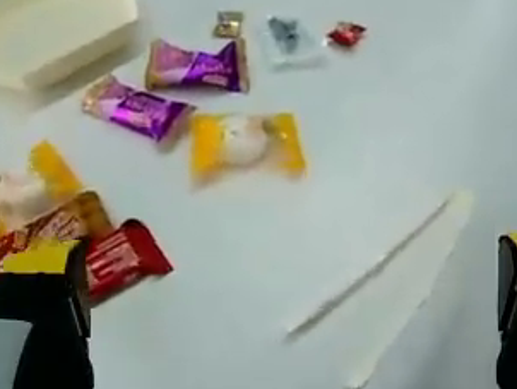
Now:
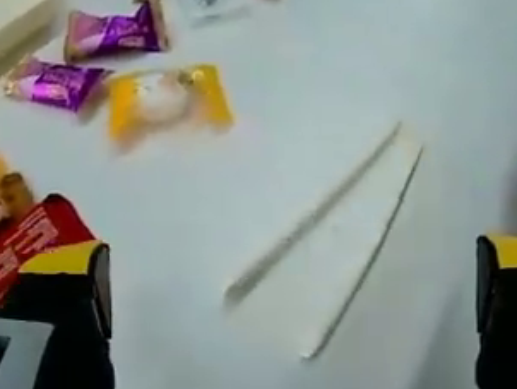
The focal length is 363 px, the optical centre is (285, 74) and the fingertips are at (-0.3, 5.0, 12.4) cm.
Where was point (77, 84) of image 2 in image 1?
[161, 116]
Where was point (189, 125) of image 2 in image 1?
[265, 169]
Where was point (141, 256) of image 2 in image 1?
[214, 287]
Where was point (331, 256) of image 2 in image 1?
[384, 305]
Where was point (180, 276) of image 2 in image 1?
[250, 310]
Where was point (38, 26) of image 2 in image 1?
[117, 46]
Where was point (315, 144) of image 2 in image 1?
[379, 202]
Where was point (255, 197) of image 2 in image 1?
[323, 246]
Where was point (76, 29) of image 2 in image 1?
[159, 59]
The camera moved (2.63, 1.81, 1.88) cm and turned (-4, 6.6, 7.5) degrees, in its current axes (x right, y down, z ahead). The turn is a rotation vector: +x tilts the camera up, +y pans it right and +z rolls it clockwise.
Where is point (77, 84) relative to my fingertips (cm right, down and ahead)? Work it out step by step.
Same point in image 1: (161, 116)
Lens distortion: too large to triangulate
Estimated depth ≈ 20.4 cm
Right of the camera ≈ -13.3 cm
Down from the camera ≈ 0.6 cm
Offset = (right, down, depth) - fingertips = (-13.3, 0.6, 20.4) - (-0.3, 5.0, 12.4) = (-13.0, -4.4, 8.0) cm
Between the fingers? no
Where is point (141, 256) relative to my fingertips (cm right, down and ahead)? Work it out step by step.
Same point in image 1: (214, 287)
Lens distortion: too large to triangulate
Estimated depth ≈ 14.3 cm
Right of the camera ≈ -6.7 cm
Down from the camera ≈ 8.4 cm
Offset = (right, down, depth) - fingertips = (-6.7, 8.4, 14.3) - (-0.3, 5.0, 12.4) = (-6.4, 3.4, 1.9) cm
Between the fingers? no
